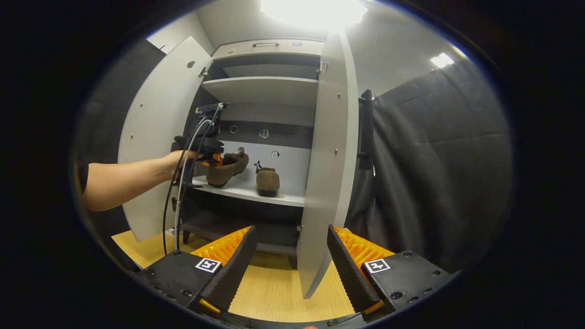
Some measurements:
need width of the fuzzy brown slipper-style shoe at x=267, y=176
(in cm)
Probably around 7.2 centimetres.

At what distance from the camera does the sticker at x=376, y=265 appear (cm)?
It's 6.0 centimetres away.

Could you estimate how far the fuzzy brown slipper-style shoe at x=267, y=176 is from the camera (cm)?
I'd estimate 44.1 centimetres.

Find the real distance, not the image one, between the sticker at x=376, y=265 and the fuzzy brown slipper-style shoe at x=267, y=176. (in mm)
405 millimetres

